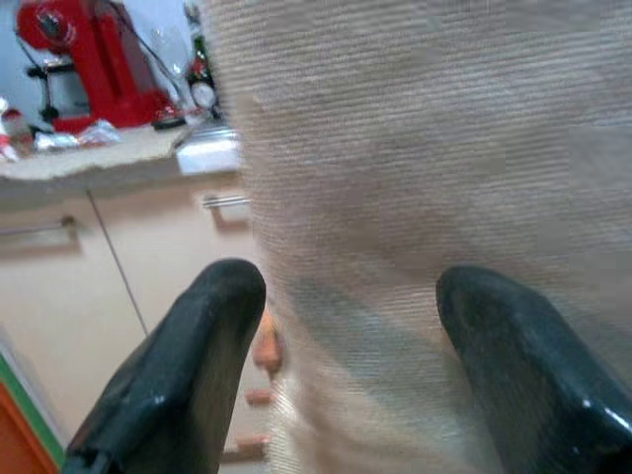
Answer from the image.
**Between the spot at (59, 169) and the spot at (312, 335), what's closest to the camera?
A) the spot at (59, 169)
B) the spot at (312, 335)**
B) the spot at (312, 335)

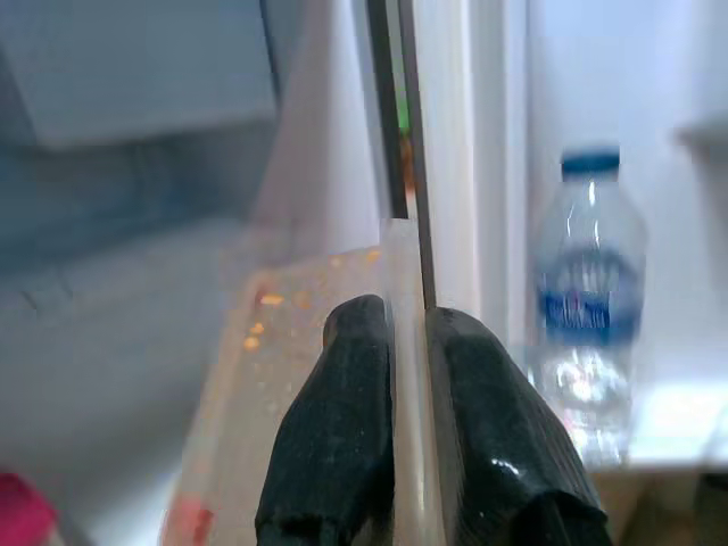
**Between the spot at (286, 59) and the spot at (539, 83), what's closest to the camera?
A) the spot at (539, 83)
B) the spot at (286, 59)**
A) the spot at (539, 83)

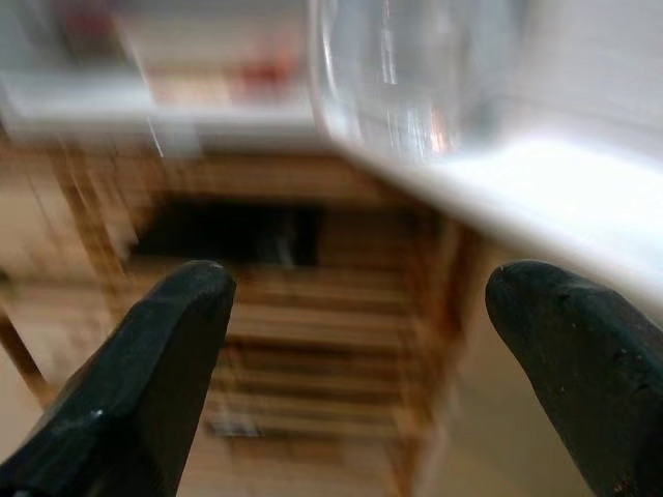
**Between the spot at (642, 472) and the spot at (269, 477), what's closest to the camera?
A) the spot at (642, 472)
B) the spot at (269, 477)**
A) the spot at (642, 472)

